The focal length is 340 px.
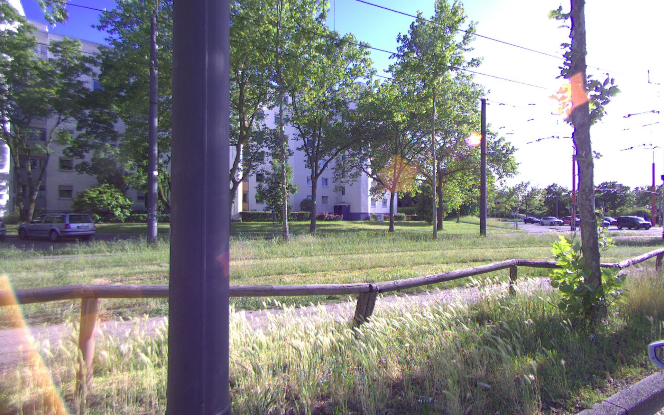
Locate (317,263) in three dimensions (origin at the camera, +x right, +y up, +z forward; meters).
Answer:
(-0.45, -1.36, 9.00)

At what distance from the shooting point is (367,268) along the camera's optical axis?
8169 millimetres

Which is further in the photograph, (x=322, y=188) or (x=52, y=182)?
(x=322, y=188)

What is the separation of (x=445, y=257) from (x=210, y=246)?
24.6 feet

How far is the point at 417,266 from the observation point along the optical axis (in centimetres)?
862

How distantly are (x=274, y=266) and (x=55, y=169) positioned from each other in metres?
37.7

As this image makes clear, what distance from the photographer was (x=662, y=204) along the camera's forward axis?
2347 centimetres

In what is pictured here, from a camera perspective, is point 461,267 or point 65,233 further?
point 65,233

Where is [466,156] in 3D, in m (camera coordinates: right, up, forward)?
(11.08, 4.30, 28.56)

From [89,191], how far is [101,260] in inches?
1130

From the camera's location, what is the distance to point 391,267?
8.44 metres

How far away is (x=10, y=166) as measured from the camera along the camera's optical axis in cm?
3137

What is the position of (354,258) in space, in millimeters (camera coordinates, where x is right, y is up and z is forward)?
(560, -1329, 9667)

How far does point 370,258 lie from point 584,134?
631cm

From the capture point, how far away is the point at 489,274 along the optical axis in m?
7.56

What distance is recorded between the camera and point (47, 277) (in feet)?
21.2

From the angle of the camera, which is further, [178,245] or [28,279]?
[178,245]

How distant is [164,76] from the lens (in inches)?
72.7

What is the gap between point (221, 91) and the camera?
196cm

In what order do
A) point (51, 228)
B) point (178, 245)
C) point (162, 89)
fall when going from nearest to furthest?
1. point (162, 89)
2. point (178, 245)
3. point (51, 228)

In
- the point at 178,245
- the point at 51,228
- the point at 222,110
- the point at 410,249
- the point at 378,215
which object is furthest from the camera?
the point at 378,215

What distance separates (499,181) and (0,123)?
42.1 metres

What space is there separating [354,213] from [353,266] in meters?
43.3
